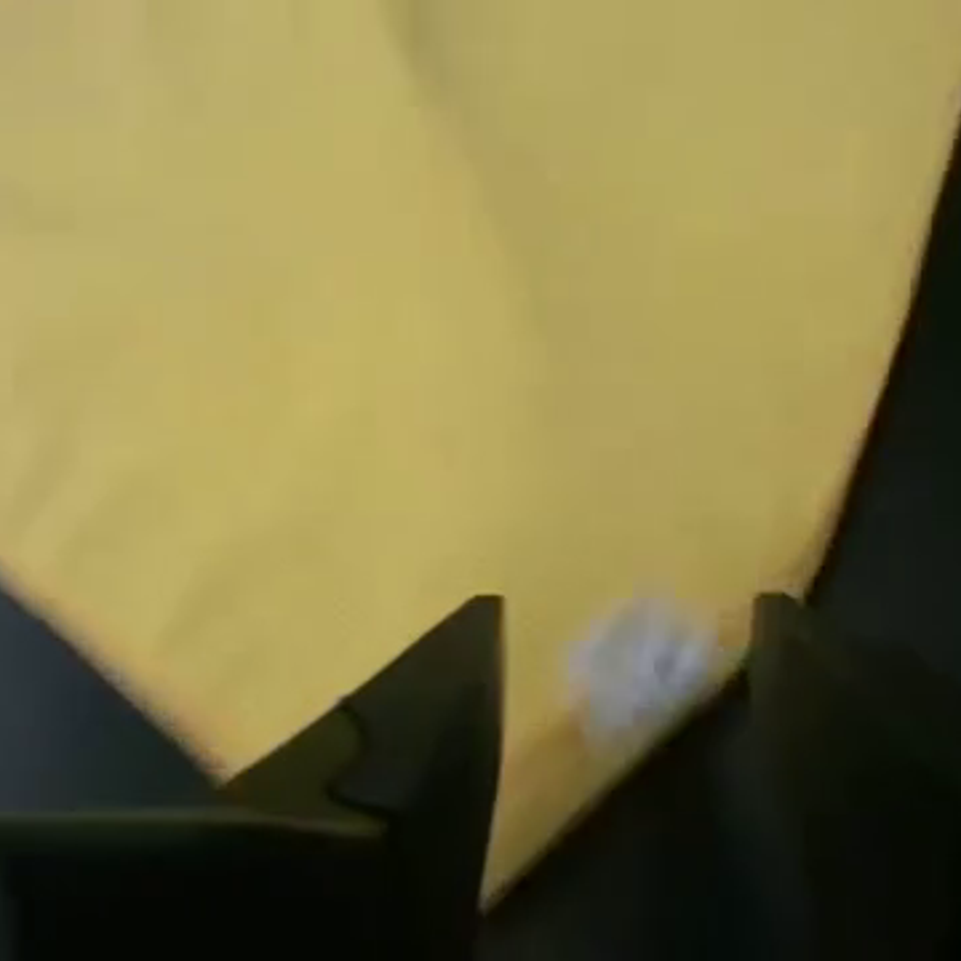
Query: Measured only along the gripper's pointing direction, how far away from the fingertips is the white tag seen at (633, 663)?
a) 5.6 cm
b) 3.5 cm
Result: b) 3.5 cm
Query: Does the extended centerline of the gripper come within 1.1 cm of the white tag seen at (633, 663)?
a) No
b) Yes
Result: a) No
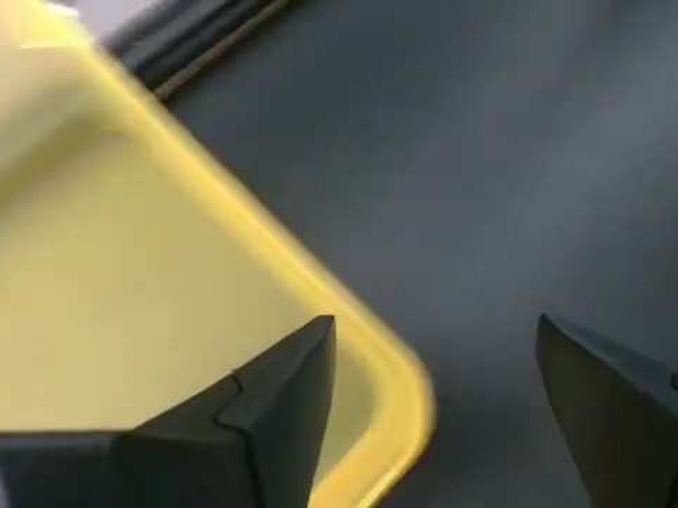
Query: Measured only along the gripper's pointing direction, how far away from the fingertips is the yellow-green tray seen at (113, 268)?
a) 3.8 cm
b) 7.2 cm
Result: b) 7.2 cm
